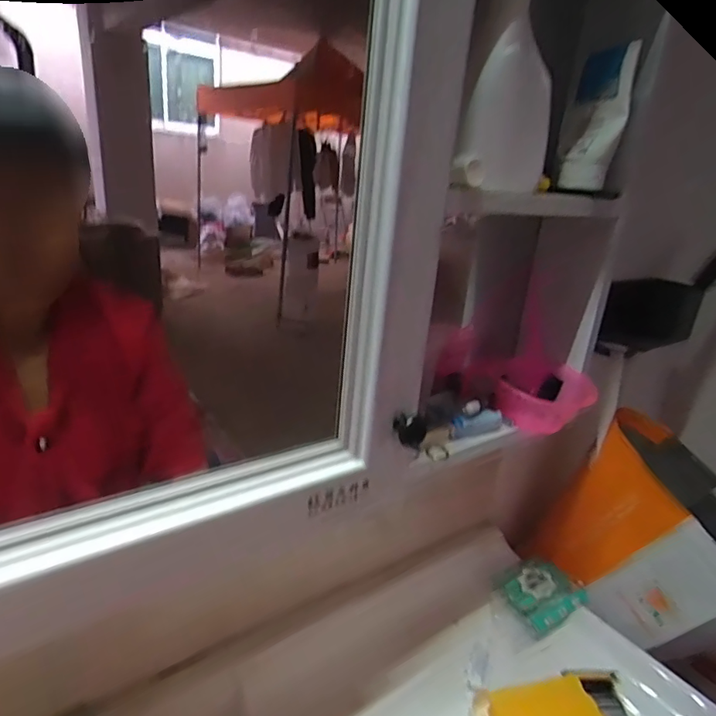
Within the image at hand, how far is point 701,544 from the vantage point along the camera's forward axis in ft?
2.118

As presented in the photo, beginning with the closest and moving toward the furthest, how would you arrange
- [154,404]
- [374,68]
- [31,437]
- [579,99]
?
[374,68]
[579,99]
[31,437]
[154,404]

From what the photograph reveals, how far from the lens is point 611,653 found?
0.644 metres

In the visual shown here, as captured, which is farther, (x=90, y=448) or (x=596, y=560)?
(x=596, y=560)

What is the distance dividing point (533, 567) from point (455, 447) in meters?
0.322

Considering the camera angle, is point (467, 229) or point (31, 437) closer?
point (31, 437)

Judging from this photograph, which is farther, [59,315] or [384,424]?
[59,315]

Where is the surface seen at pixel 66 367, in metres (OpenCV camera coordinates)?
(-0.367, 0.012, 0.640)

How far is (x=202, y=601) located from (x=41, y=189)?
20.75 inches

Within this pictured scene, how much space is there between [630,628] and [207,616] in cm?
56.4

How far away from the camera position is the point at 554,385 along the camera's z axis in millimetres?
635

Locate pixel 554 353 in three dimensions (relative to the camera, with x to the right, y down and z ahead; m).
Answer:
(0.254, -0.006, 0.659)

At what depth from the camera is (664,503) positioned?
67.8cm

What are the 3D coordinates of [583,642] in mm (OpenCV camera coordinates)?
(290, 367, 656)

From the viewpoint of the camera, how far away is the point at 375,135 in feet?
1.086

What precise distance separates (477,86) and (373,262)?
0.633 feet

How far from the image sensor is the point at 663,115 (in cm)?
78.3

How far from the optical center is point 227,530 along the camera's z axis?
2.194 ft

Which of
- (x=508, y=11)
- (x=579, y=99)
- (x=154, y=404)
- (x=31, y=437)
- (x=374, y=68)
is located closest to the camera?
(x=374, y=68)

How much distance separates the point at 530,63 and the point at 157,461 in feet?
2.093

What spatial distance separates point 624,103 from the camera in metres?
0.504

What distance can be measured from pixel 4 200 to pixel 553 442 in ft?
2.480

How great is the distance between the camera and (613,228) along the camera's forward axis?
1.929 feet
